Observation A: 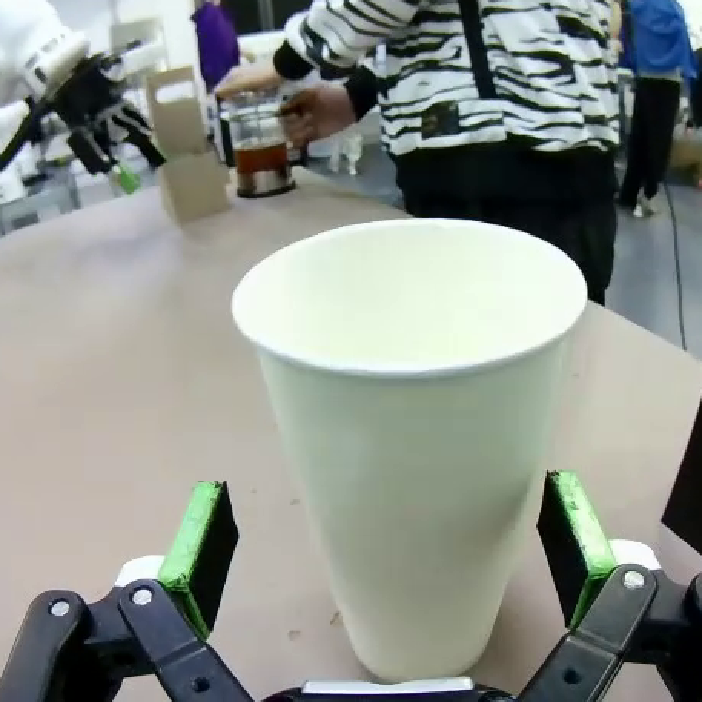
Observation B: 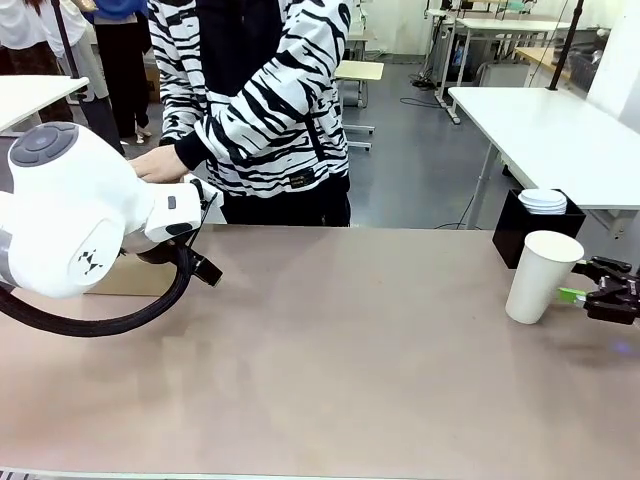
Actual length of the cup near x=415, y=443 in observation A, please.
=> 121 millimeters
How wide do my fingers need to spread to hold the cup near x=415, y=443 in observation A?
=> 70 millimeters
